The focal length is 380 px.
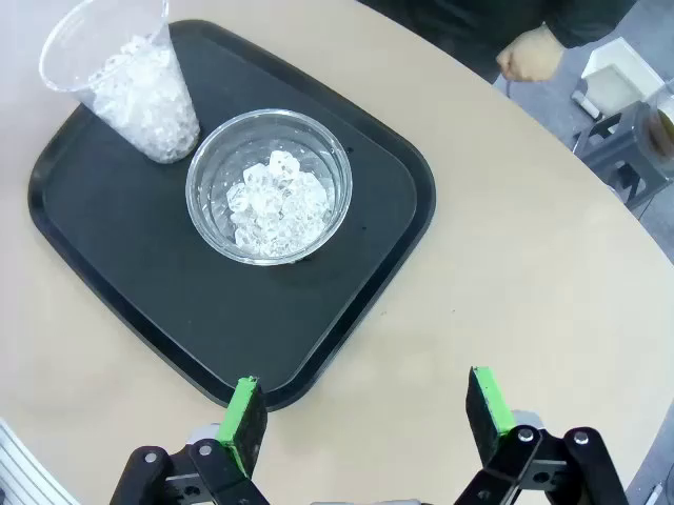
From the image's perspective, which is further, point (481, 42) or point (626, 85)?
point (626, 85)

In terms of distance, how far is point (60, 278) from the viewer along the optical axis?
0.291m

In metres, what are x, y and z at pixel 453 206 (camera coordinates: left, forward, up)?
(-0.103, 0.323, 0.051)

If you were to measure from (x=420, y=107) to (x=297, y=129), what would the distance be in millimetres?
173

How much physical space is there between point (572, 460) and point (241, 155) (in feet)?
0.758

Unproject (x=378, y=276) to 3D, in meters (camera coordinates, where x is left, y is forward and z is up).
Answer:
(-0.033, 0.305, -0.010)

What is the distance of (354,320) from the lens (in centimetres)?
29.1

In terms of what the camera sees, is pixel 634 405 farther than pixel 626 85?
No

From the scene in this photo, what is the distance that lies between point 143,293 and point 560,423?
1.325ft

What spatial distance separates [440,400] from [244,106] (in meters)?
0.315

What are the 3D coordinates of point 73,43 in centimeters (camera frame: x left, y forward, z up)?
(18.0, 17.9, 15.0)

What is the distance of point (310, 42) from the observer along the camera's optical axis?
1.116 feet

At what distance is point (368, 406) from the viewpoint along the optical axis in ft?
0.965

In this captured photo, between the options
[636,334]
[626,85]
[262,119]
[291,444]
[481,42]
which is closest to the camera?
[262,119]

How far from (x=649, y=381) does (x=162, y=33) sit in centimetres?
54.7

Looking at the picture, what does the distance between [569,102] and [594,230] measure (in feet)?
4.688

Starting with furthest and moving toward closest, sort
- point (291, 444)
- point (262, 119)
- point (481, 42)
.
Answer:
point (481, 42) → point (291, 444) → point (262, 119)

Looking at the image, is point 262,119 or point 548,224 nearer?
point 262,119

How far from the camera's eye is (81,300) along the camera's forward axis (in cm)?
29.1

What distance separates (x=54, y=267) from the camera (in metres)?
0.292

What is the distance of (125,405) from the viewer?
0.281 meters

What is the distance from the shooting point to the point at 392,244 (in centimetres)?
31.2

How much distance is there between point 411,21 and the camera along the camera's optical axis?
47.7 cm
